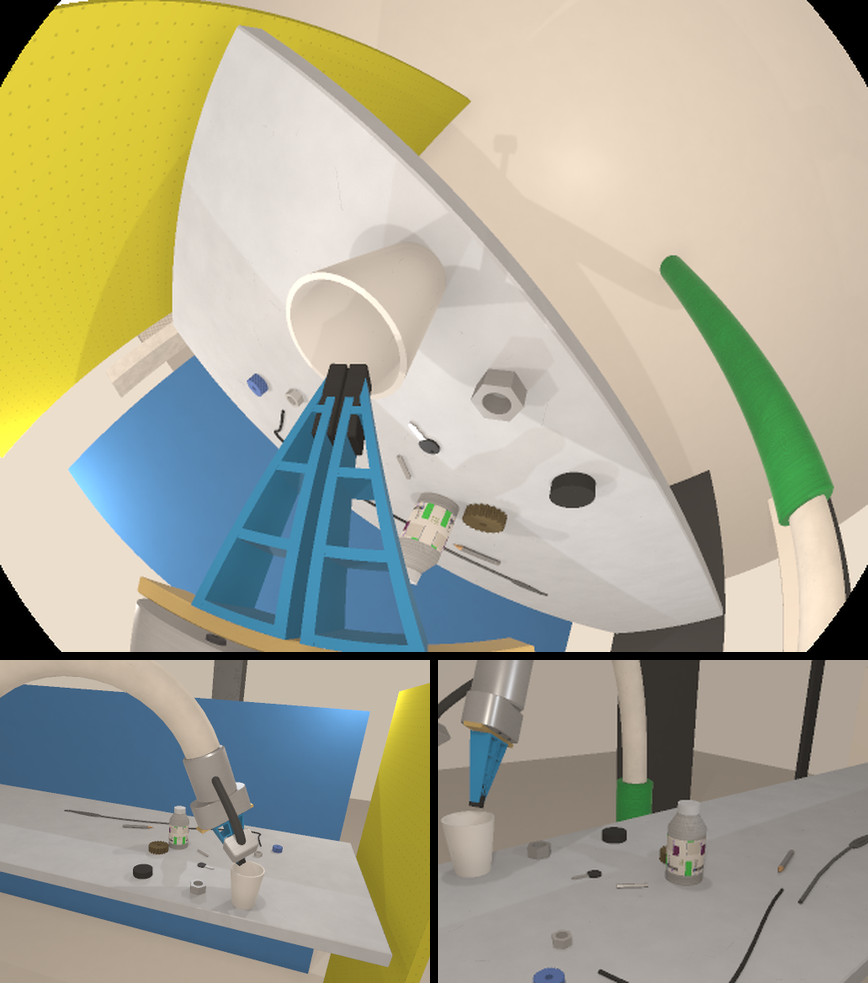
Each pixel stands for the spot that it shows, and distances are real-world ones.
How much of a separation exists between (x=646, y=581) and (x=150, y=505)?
3.322 feet

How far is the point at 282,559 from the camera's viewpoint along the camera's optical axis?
0.53m

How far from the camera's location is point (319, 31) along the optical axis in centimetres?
21.5

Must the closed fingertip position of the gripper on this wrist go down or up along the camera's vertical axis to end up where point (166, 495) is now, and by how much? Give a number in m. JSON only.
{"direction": "down", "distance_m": 0.356}

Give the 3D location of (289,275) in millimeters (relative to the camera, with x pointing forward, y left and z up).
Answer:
(235, 120, 42)

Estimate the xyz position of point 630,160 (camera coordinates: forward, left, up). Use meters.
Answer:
(0.659, -0.552, 0.464)

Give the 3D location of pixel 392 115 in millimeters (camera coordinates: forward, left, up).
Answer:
(529, 85, 435)

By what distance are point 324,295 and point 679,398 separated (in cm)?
134.0

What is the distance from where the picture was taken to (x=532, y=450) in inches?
9.25

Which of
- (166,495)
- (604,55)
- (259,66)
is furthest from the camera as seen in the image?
(604,55)

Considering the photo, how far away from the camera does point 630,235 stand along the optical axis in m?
0.77

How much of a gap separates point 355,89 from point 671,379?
1.30m

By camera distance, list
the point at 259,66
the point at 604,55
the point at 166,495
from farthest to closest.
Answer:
1. the point at 604,55
2. the point at 166,495
3. the point at 259,66

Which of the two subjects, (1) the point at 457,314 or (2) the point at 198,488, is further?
(2) the point at 198,488

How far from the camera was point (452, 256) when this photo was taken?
176mm

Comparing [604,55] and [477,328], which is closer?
[477,328]

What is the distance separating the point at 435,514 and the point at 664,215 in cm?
94.4

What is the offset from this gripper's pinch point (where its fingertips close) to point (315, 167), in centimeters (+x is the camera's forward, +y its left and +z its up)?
(5.4, 4.5, 12.6)

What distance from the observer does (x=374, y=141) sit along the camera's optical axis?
0.509ft

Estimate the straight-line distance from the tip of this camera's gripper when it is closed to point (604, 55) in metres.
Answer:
1.00

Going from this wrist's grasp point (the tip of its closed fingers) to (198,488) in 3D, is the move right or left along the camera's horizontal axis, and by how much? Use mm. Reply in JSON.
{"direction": "left", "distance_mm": 506}

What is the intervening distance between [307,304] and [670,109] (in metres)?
1.01

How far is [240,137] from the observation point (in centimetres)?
18.3

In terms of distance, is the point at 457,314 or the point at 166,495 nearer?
the point at 457,314

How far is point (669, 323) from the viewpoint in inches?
32.84

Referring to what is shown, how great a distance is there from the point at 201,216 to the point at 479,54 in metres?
0.87

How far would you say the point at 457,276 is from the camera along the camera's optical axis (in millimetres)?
182
